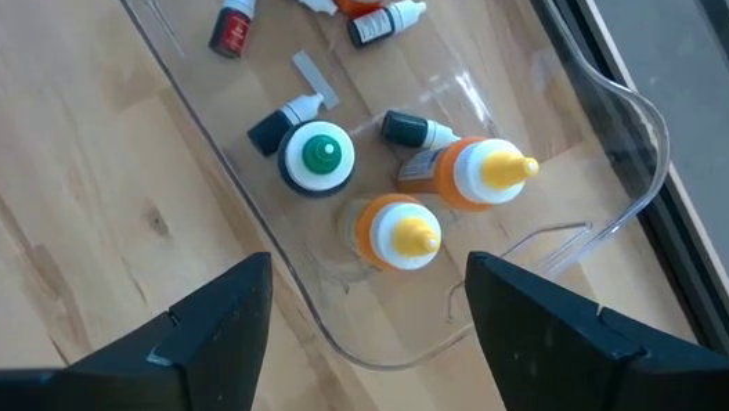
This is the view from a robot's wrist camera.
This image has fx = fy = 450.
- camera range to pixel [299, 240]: 273 millimeters
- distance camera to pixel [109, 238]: 251 millimeters
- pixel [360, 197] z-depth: 276 millimeters
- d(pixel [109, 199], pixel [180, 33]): 106 millimeters
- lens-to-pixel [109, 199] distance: 251 millimeters
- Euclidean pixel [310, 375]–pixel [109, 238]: 144 millimeters
